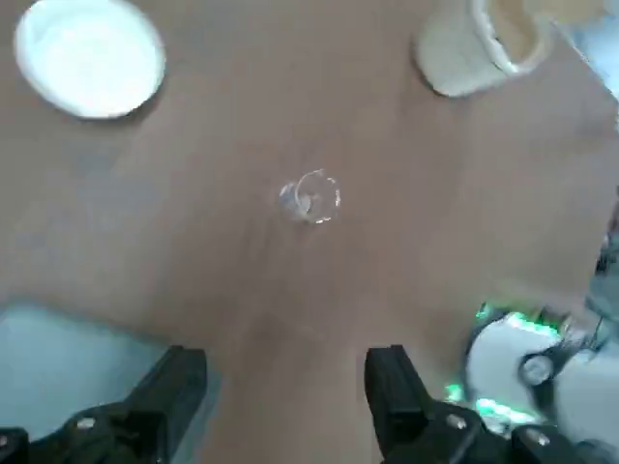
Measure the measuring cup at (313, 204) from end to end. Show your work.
Actual span ≈ 6.6 cm
Endpoints: (300, 178), (322, 221)
Span in pixels = √((322 − 300)² + (221 − 178)²) = 48 px
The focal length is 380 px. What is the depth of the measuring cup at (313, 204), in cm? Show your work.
Distance from the camera = focal length × actual span ÷ span in pixels = 380 × 6.6 ÷ 48 = 52.2 cm
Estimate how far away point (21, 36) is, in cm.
33.7
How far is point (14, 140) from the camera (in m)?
0.370
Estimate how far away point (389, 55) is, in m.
0.569
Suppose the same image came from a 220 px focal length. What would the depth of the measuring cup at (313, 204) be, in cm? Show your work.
Distance from the camera = focal length × actual span ÷ span in pixels = 220 × 6.6 ÷ 48 = 30.2 cm
